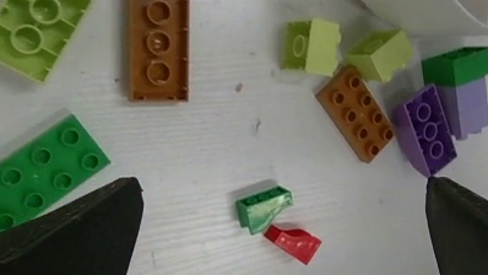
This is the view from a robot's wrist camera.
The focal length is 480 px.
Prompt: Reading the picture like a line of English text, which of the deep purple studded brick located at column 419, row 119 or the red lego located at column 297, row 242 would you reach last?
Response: The deep purple studded brick.

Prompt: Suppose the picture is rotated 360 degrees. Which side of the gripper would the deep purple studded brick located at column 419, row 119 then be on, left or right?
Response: Right.

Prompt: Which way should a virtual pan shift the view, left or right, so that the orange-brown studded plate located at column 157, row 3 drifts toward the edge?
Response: Right.

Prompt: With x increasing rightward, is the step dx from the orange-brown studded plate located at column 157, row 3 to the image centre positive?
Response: Yes.

